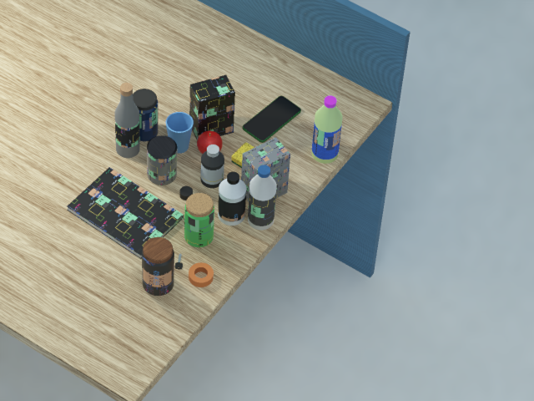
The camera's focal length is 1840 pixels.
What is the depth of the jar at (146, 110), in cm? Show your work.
True size ≈ 13.1 cm
Edges: (143, 88), (151, 137)
Size in the image = √((151 - 143)² + (137 - 88)²) = 50 px
Distance from the camera = focal length × true size / size in the image = 1840 × 13.1 / 50 = 482.1 cm
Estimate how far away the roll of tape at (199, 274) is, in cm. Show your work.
True size ≈ 5.7 cm
Edges: (188, 274), (213, 274)
Size in the image = 213 - 188 = 25 px
Distance from the camera = focal length × true size / size in the image = 1840 × 5.7 / 25 = 419.5 cm
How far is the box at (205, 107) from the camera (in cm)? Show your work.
True size ≈ 11.3 cm
Edges: (190, 110), (233, 104)
Size in the image = √((233 - 190)² + (110 - 104)²) = 43 px
Distance from the camera = focal length × true size / size in the image = 1840 × 11.3 / 43 = 483.5 cm
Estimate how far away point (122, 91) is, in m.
4.431
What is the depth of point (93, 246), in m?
4.423
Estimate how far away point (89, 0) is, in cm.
493.0
